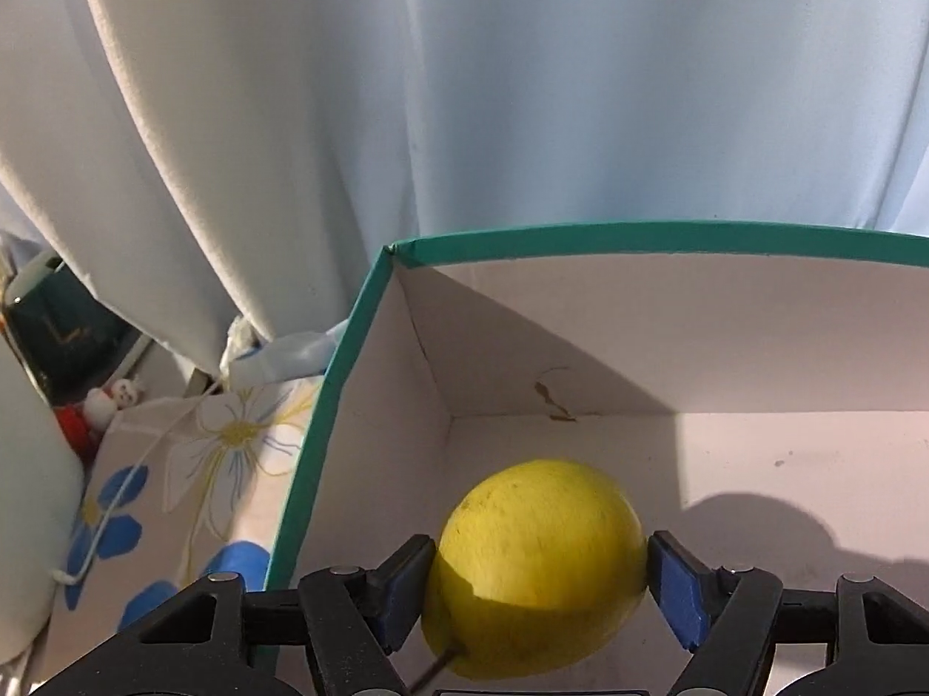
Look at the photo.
Input: Relative to the teal-rimmed cardboard box at (x=685, y=234), tell me if the yellow pear is right or left in the image.
Output: left
Input: Is the teal-rimmed cardboard box at (x=685, y=234) closer to the camera than the yellow pear? Answer closer if so, farther if not.
Output: farther
Input: As seen in the frame, should the yellow pear be carried up or down to reach the teal-rimmed cardboard box at (x=685, y=234)?
Output: up
